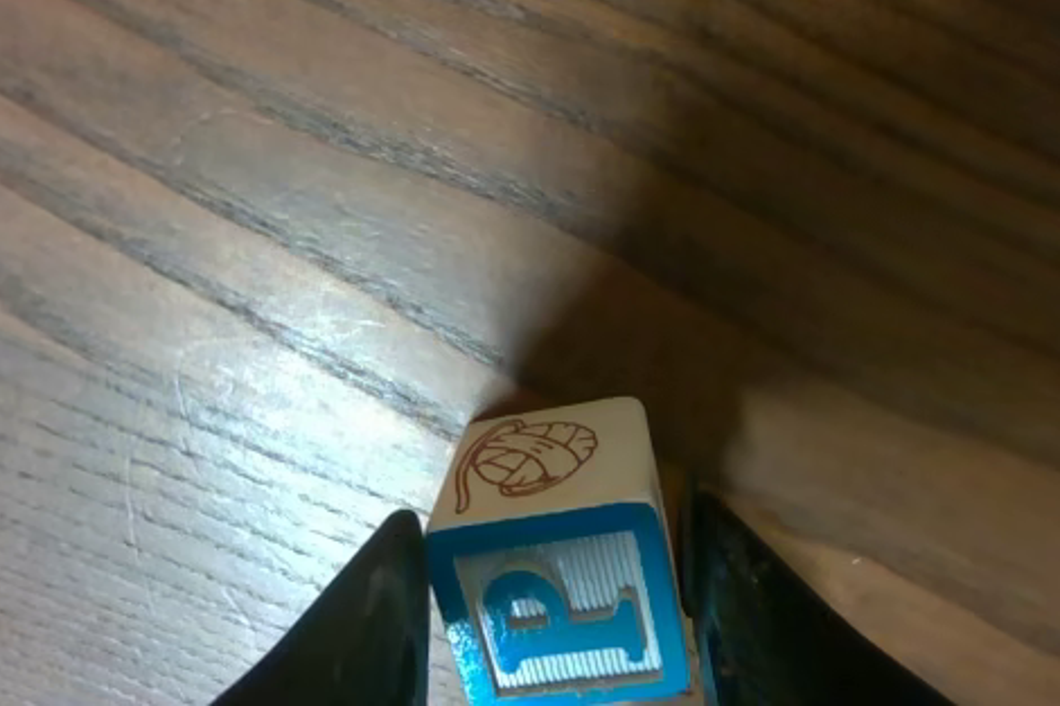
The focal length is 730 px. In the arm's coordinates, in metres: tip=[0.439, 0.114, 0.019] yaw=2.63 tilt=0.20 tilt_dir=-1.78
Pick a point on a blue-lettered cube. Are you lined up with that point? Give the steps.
Blue-lettered cube: pixel (549, 549)
Where the gripper would land: (532, 564)
Offset right in the image ≈ 0.003 m
Offset up in the image ≈ 0.007 m
Image right, in the arm's axes = (cos(yaw), sin(yaw)) = (cos(2.63), sin(2.63)) = (-0.872, 0.490)
Image up, in the arm's axes = (-sin(yaw), cos(yaw)) = (-0.490, -0.872)
Move = offset right * image right + offset up * image up = 0.003 * (-0.872, 0.490) + 0.007 * (-0.490, -0.872) = (-0.006, -0.005) m
Goal = tip + move = (0.439, 0.114) + (-0.006, -0.005) = (0.433, 0.109) m
Length of the move = sqrt((-0.006)^2 + (-0.005)^2) = 0.008 m
Lined up (within 0.02 m)? 0.008 < 0.02, so yes
